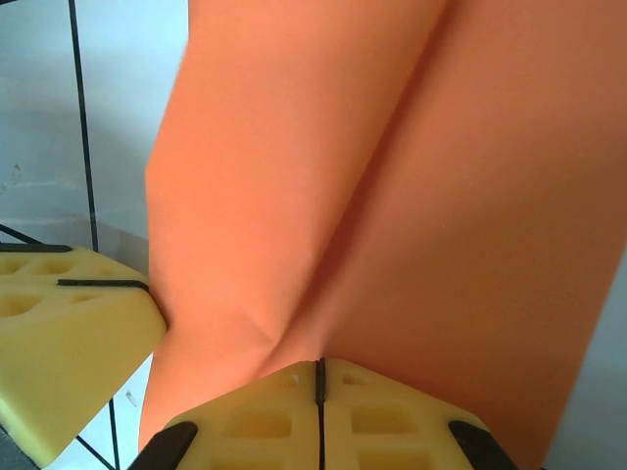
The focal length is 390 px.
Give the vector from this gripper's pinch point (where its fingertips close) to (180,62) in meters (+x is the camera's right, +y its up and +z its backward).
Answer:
(-0.037, 0.081, -0.007)

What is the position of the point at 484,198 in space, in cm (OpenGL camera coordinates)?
(2.9, 0.7, -6.6)

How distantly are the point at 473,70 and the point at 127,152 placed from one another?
0.104 meters

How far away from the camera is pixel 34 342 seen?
0.081 m

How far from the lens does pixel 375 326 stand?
0.079 meters

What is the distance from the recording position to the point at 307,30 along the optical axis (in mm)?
69

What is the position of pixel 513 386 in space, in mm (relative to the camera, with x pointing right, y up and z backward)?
(35, -26, -68)

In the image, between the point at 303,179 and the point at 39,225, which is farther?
the point at 39,225

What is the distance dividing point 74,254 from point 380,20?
0.106 meters

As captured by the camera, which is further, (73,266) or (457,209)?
(73,266)

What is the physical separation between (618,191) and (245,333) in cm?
7.7

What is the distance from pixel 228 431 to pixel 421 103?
0.065 m

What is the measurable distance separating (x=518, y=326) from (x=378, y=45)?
54 millimetres

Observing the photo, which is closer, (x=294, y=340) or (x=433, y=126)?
(x=433, y=126)

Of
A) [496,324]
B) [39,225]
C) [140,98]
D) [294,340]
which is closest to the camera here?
[496,324]

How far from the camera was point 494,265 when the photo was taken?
6.6 cm

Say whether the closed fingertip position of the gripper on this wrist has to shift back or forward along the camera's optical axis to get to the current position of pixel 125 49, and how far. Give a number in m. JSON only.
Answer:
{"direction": "forward", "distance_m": 0.020}

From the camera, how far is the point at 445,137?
0.068 metres

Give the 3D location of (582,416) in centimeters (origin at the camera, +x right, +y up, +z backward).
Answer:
(4.6, -3.0, -6.5)

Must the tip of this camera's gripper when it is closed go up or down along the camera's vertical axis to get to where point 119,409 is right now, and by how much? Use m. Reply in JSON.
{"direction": "down", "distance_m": 0.039}

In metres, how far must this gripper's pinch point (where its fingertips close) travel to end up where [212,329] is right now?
0.030

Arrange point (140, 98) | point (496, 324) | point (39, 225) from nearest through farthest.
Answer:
point (496, 324) < point (140, 98) < point (39, 225)

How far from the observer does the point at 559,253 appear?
61 mm

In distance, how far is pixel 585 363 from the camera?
0.209ft

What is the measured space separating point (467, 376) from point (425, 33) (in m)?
0.061

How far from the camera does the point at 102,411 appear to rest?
0.175m

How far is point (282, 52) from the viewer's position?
72mm
